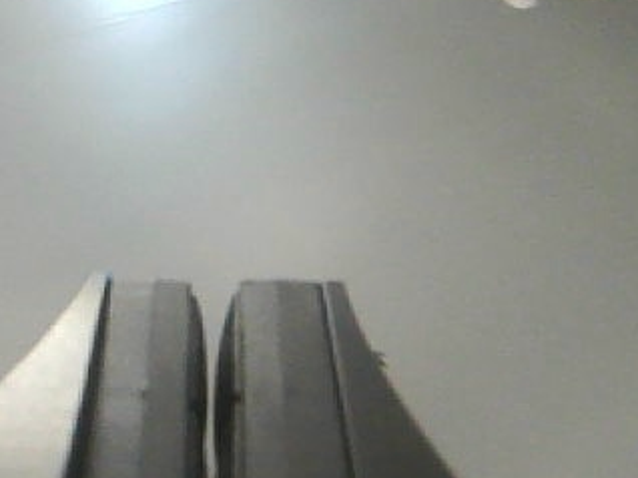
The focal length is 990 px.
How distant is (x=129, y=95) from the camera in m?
1.642

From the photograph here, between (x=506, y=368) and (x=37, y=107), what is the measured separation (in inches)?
34.04

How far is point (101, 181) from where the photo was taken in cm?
147.7

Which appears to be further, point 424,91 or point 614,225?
point 424,91

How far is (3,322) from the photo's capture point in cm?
127.4

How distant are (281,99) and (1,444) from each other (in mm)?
1562

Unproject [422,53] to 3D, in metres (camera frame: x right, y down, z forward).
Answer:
(0.177, -0.319, 1.725)

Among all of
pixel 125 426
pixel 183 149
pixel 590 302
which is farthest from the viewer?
pixel 183 149

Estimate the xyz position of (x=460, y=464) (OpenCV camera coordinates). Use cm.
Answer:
(14.8, 24.0, 114.7)

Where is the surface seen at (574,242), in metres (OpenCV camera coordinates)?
(0.333, 0.000, 1.389)

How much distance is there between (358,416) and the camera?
99 millimetres

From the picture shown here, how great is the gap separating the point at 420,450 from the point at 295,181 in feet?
4.549

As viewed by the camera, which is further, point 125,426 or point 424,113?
point 424,113

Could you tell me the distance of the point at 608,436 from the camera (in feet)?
3.849

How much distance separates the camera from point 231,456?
91 mm

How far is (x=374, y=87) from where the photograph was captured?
1.651m

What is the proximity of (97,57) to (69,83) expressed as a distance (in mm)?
89

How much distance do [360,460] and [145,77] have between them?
64.78 inches

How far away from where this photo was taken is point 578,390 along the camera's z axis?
1216 millimetres

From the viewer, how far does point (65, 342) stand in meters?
0.106

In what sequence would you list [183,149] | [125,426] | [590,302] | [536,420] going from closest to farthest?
[125,426] < [536,420] < [590,302] < [183,149]

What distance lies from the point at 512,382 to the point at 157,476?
1.165 m
